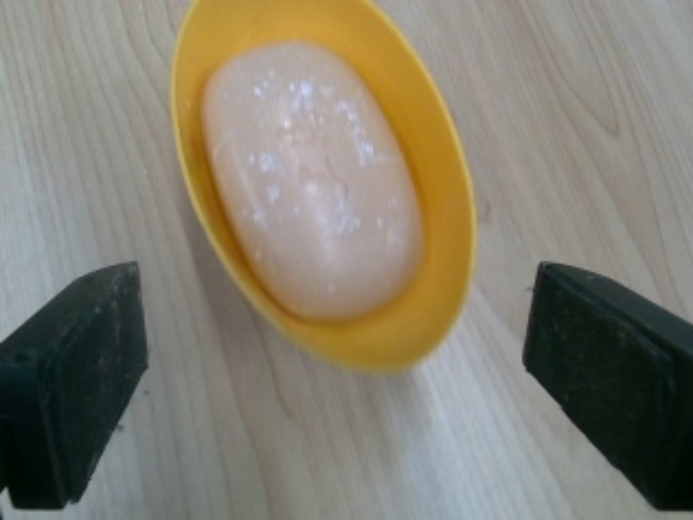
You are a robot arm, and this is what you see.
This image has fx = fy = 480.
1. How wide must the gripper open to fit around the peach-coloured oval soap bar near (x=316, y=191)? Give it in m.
0.055 m
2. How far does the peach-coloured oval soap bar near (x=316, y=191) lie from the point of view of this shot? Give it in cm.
13.5 cm
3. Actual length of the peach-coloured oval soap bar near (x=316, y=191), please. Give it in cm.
8.7 cm
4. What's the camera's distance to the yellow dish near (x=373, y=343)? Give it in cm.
13.6 cm
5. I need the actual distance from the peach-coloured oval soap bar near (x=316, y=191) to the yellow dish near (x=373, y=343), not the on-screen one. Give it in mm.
46 mm
